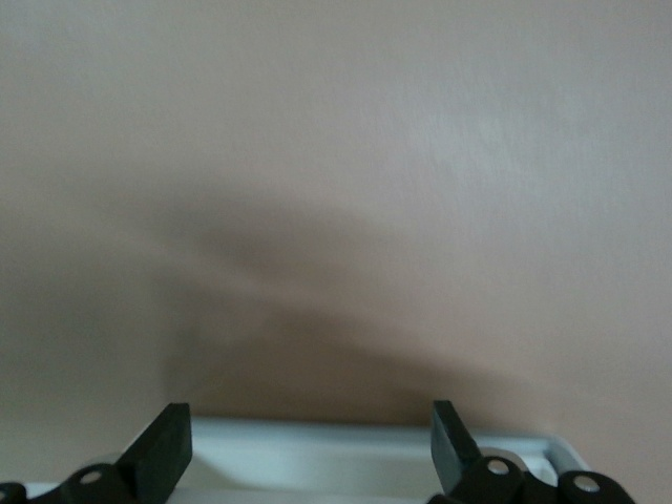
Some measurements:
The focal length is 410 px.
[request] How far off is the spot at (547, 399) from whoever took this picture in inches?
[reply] 10.4 inches.
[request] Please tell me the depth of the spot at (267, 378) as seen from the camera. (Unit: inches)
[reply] 11.0 inches.
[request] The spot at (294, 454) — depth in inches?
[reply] 10.4 inches.
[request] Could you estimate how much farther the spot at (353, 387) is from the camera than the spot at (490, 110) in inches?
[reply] 1.7 inches.
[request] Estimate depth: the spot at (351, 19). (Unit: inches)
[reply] 9.0 inches.
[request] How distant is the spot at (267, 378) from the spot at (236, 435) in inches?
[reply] 1.6 inches.
